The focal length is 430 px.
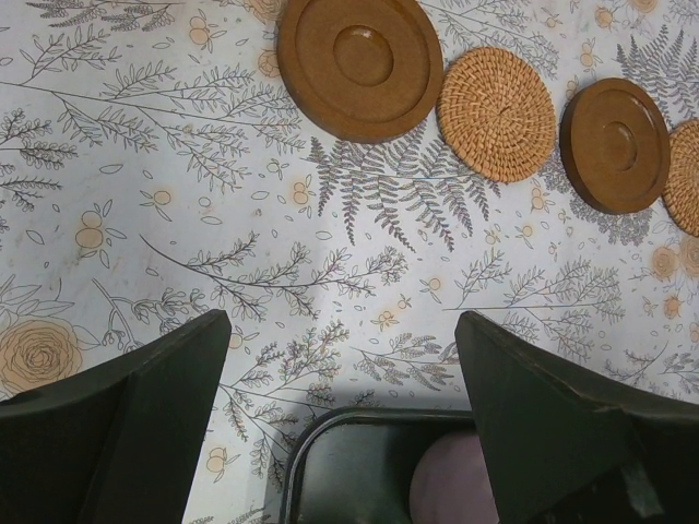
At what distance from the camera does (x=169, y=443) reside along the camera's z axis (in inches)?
4.03

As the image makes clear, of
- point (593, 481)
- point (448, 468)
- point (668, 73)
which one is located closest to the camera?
point (593, 481)

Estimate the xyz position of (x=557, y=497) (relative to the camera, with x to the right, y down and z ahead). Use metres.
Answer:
(0.039, 0.044, 0.080)

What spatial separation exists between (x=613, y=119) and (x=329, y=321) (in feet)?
0.918

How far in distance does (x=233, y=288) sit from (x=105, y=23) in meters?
0.160

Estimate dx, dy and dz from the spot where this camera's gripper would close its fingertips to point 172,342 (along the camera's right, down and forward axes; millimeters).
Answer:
(-43, 1, -40)

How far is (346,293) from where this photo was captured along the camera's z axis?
266 mm

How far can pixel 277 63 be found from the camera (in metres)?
0.257

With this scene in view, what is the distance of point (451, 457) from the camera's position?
247 millimetres

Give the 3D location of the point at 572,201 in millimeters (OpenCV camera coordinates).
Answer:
(173, -52, 330)

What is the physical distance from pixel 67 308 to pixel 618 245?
0.389 metres

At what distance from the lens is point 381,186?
0.909 feet

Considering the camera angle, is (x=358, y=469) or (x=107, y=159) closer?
(x=107, y=159)

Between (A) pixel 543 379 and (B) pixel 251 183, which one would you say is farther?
(B) pixel 251 183

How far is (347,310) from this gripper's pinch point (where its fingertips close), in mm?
117

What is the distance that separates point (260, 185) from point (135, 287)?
3.53 inches

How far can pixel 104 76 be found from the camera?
22.6 cm

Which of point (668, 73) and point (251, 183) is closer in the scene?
point (251, 183)

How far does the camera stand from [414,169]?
0.936 feet

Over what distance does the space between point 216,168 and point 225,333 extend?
0.421ft

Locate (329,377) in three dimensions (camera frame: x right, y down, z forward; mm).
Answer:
(-14, 67, 261)

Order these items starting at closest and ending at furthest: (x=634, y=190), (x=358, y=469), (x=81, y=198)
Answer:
(x=81, y=198) < (x=358, y=469) < (x=634, y=190)

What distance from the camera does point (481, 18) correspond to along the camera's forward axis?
1.013 feet

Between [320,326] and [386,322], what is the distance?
0.143 ft

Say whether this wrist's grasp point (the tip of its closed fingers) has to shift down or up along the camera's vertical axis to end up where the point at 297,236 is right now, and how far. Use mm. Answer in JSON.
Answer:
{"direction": "up", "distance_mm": 38}

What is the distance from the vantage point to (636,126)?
1.129ft

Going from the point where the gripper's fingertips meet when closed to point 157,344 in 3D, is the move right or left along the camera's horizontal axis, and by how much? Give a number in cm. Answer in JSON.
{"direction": "left", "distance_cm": 4.6}
